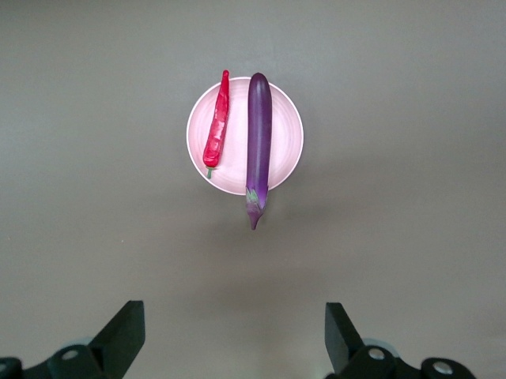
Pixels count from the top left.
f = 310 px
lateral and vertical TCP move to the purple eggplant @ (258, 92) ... right 1 cm, then up 19 cm
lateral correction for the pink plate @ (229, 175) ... left
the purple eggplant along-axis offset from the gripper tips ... 31 cm
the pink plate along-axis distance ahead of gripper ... 39 cm
